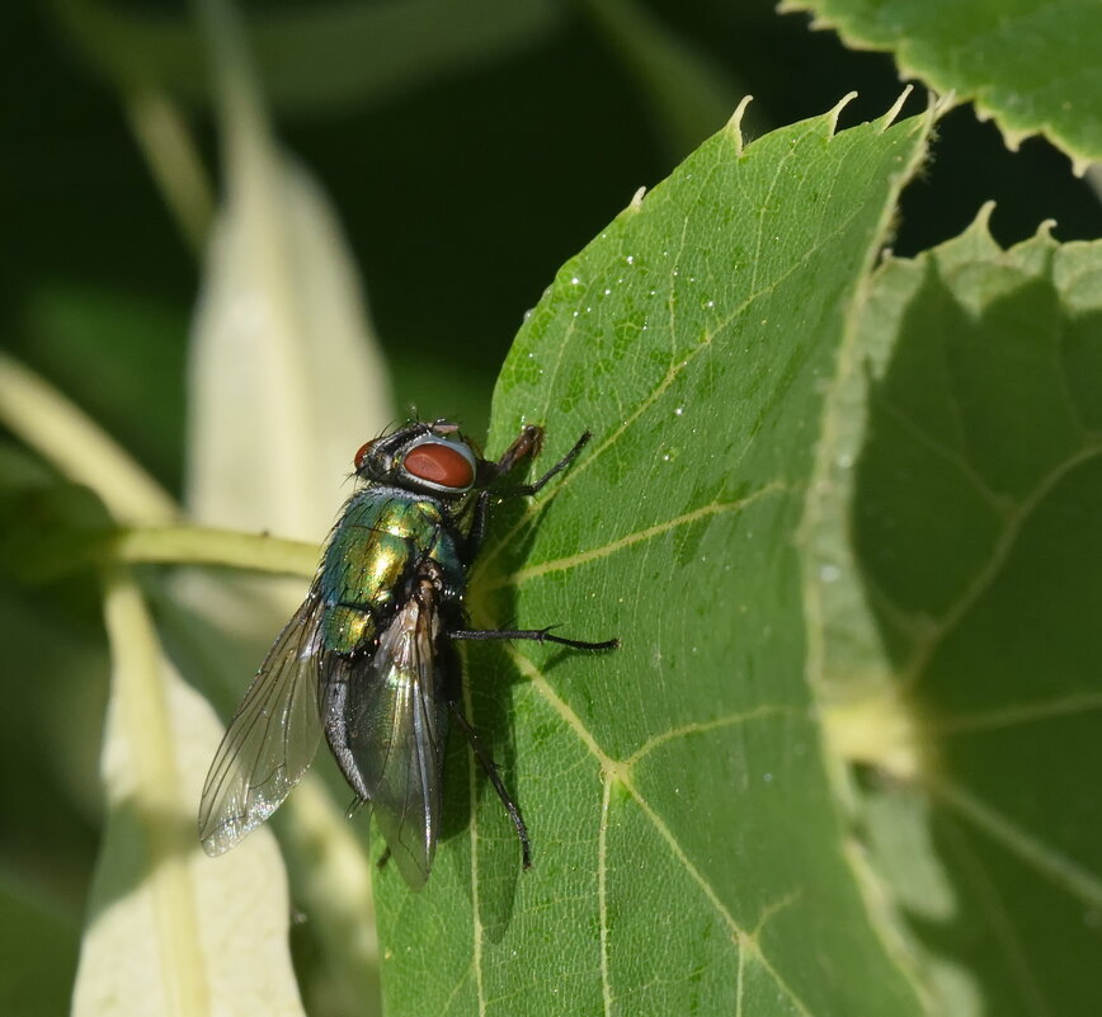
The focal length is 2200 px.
Question: What is the maximum extent of the green metallic fly near x=378, y=649 in cm? Format: JSON
Answer: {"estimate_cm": 1.1}

Question: Find the distance between the green metallic fly near x=378, y=649 and the green leaf near x=688, y=612. Give it in cm. Format: JSON
Answer: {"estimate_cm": 1.3}

